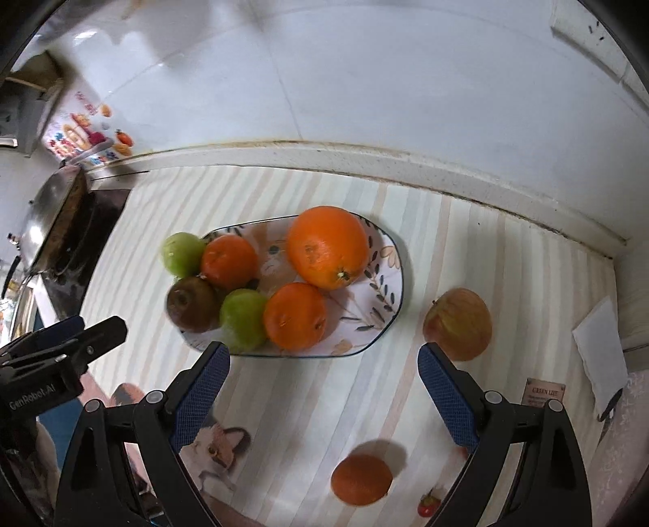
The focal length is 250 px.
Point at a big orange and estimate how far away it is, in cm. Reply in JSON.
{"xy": [327, 247], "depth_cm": 20.5}
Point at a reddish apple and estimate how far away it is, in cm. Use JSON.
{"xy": [457, 324], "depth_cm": 18.0}
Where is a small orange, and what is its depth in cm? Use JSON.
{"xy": [361, 478], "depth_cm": 15.9}
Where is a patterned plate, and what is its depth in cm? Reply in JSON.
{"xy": [383, 300], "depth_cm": 24.1}
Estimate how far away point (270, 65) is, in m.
0.196
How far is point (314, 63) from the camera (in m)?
0.187
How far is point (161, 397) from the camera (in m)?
0.066
